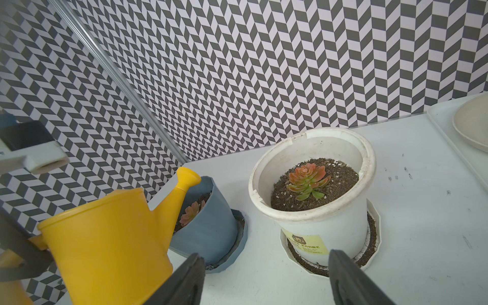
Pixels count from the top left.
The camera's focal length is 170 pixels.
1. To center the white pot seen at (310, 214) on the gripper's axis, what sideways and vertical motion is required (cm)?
It's 6 centimetres to the right and 4 centimetres down.
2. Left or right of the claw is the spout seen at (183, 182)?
I'd say left.
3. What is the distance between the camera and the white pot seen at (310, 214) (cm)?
About 18 centimetres from the camera.
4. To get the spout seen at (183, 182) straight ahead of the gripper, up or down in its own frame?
In the gripper frame, pointing straight at the spout seen at (183, 182) requires the gripper to move down.
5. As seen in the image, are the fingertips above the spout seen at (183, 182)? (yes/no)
No.
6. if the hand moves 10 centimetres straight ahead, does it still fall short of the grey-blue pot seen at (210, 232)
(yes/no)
Yes
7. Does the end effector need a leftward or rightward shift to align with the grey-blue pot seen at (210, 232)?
It's left for the grey-blue pot seen at (210, 232).
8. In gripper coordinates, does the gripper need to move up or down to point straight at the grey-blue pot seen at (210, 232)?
Go down.
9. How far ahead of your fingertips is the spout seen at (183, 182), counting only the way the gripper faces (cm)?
About 18 centimetres, forward only.
